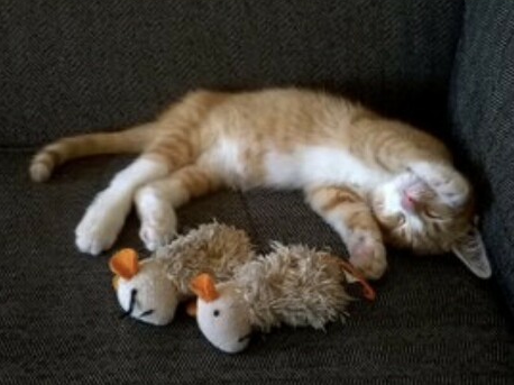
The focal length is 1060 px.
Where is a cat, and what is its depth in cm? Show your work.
Pixel: (282, 155)
Edge pixels: (39, 152), (470, 192)
Apparent size = √((470 - 39)² + (192 - 152)²) = 433 px
True size ≈ 41.6 cm
Depth = focal length · true size / apparent size = 1060 · 41.6 / 433 = 101.8 cm
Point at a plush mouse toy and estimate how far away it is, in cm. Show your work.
Pixel: (273, 294)
Edge pixels: (190, 312), (360, 274)
Apparent size = √((360 - 190)² + (312 - 274)²) = 174 px
True size ≈ 13.6 cm
Depth = focal length · true size / apparent size = 1060 · 13.6 / 174 = 82.9 cm
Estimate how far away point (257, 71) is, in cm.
103.6
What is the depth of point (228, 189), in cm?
100.7
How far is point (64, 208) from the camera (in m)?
0.936
